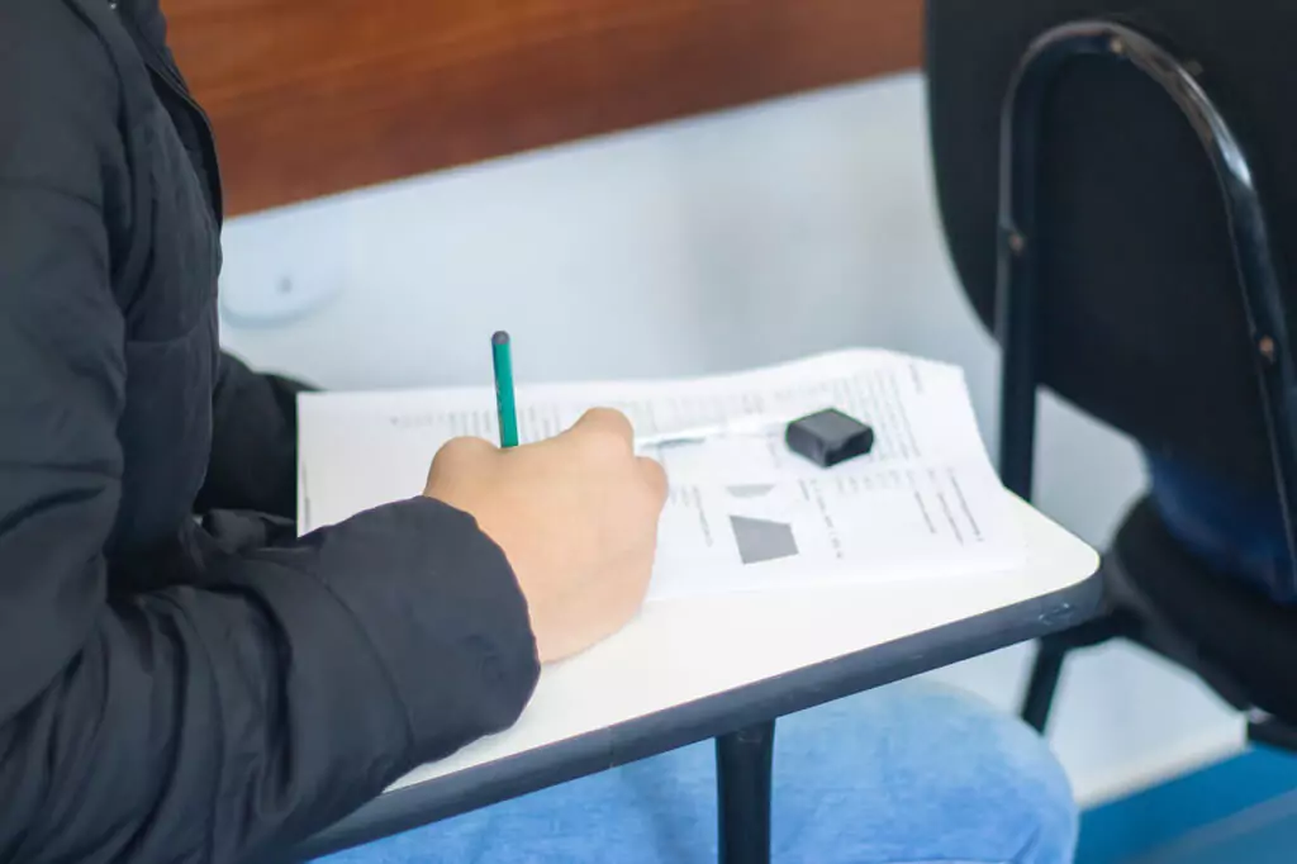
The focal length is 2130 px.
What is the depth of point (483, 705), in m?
0.761
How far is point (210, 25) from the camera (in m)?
1.061
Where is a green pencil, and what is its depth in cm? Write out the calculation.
Pixel: (504, 389)
Edges: (499, 331), (509, 446)
Size in the image = √((509 - 499)² + (446 - 331)²) = 115 px
Real size ≈ 4.7 cm
Depth = focal length × real size / size in the image = 2130 × 4.7 / 115 = 87.1 cm
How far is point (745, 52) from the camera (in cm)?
122.0
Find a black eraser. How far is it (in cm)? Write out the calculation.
Pixel: (828, 437)
Edges: (784, 436), (873, 438)
Size in the image = √((873 - 784)² + (438 - 436)²) = 89 px
Real size ≈ 3.8 cm
Depth = focal length × real size / size in the image = 2130 × 3.8 / 89 = 90.9 cm
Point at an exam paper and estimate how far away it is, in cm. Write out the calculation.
Pixel: (723, 469)
Edges: (304, 437), (1005, 494)
Size in the image = √((1005 - 304)² + (494 - 437)²) = 703 px
Real size ≈ 29.9 cm
Depth = focal length × real size / size in the image = 2130 × 29.9 / 703 = 90.6 cm
